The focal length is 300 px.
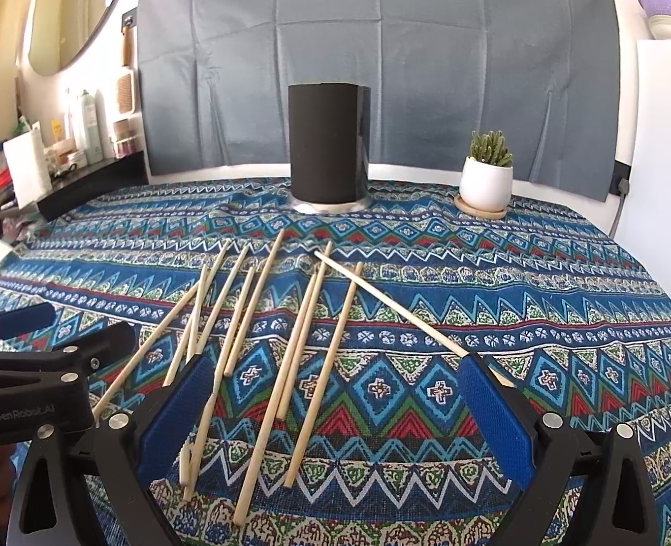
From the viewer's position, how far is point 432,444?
0.127 meters

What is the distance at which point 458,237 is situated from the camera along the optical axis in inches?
12.65

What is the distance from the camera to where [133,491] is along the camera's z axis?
3.9 cm

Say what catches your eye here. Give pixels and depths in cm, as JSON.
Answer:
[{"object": "chopsticks", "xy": [286, 362], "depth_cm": 17.1}]

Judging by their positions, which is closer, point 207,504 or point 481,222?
point 207,504

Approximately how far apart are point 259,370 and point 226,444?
0.050 metres

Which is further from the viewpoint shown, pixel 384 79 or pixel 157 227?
pixel 384 79

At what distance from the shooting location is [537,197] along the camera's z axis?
0.562m

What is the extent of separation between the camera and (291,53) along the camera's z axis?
18.99 inches

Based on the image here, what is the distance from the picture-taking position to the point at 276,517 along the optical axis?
9.5 centimetres

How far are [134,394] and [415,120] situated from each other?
23.84 inches

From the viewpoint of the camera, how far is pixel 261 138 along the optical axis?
59.0cm

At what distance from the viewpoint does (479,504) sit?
9.5 cm

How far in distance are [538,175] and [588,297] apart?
445 millimetres

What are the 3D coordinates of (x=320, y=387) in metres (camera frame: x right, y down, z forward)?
(-0.008, 0.063, 0.158)

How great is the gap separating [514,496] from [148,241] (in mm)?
409

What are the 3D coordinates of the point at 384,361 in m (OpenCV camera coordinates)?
(0.029, 0.053, 0.175)

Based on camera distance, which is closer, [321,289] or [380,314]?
[380,314]
